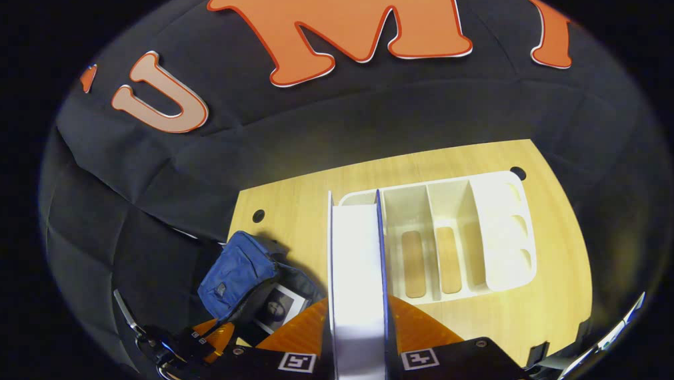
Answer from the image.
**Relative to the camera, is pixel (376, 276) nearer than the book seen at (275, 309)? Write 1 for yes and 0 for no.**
1

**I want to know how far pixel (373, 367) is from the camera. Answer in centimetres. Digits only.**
8.0

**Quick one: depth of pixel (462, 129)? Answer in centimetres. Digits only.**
47.7

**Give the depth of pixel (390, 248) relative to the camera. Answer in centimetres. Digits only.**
47.6

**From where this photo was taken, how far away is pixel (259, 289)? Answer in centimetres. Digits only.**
41.1

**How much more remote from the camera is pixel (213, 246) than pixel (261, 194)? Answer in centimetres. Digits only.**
15.6

